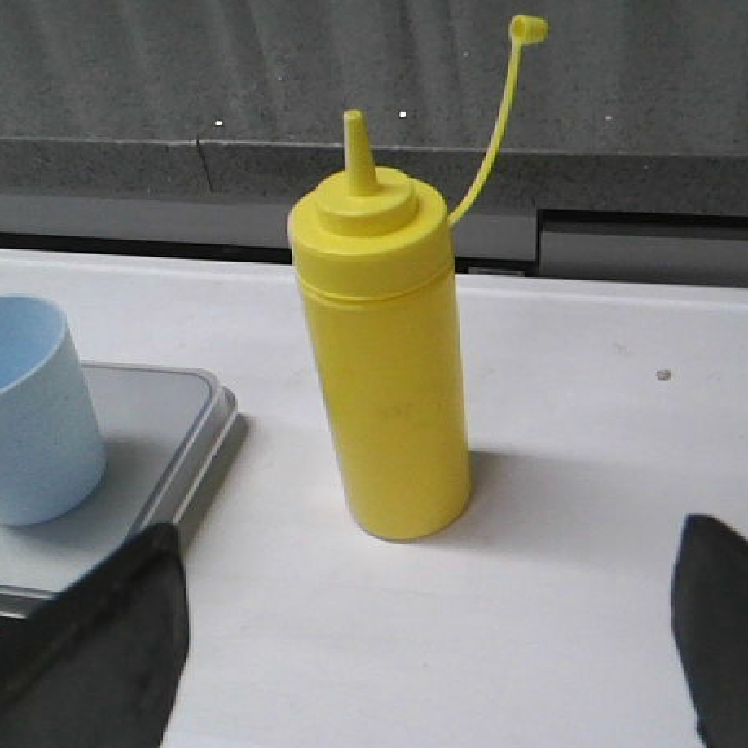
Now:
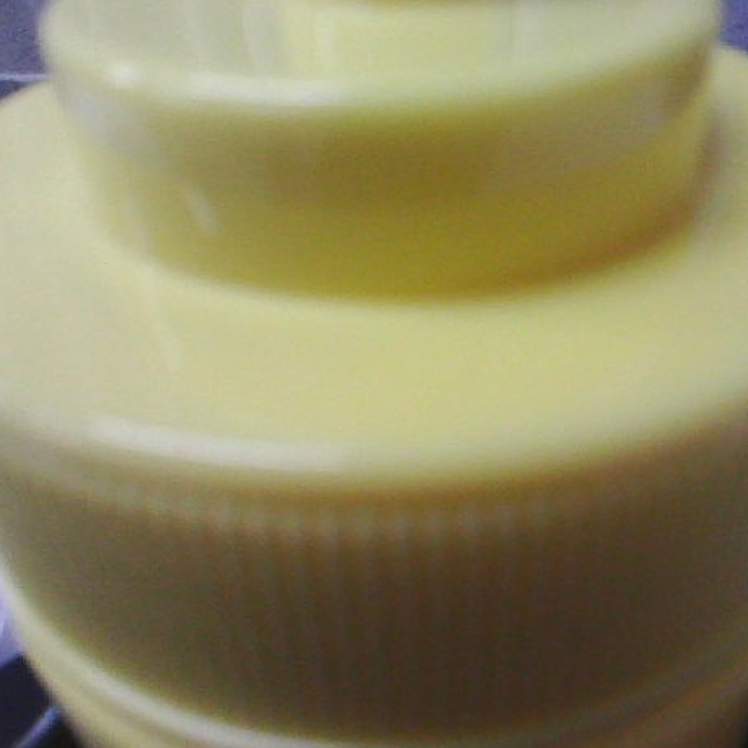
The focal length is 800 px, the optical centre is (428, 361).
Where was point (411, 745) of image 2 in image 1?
[402, 303]
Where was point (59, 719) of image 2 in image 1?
on the gripper
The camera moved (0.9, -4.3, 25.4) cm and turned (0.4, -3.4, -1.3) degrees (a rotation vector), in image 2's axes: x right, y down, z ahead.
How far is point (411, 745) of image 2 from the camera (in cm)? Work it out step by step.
Match in image 1: (402, 303)
Lens distortion: small
With the camera's turn undone = (402, 303) rotated by (-0.4, 3.4, 1.3) degrees = (451, 309)
Shift in y = 309 − 745 = -436 px
Pixels from centre = 309 − 361 = -52 px
Depth = (focal length × move down − pixels from centre × move ahead) / shift = (800 × (-4.3) − (-52) × 25.4) / (-436) = (-3440 − (-1320.8)) / (-436) = -2119.2 / (-436) = 4.9 cm
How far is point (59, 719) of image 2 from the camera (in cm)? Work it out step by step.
Match in image 1: it moves with the camera, so can't triangulate
Depth ≈ 5.8 cm
